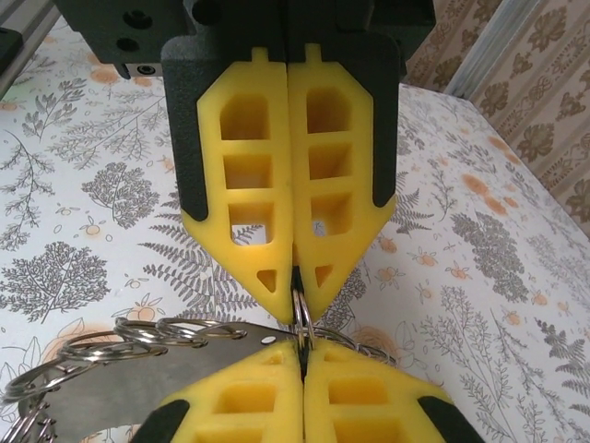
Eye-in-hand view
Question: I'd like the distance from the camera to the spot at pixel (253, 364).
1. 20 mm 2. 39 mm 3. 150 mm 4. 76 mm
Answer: 4

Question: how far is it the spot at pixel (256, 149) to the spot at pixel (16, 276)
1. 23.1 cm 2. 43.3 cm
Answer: 1

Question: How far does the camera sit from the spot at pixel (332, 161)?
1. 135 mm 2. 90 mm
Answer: 2

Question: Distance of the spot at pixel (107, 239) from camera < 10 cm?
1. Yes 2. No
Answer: 2

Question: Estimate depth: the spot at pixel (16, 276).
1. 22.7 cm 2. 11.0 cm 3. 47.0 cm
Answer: 1

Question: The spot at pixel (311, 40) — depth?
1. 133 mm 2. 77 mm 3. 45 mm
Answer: 2

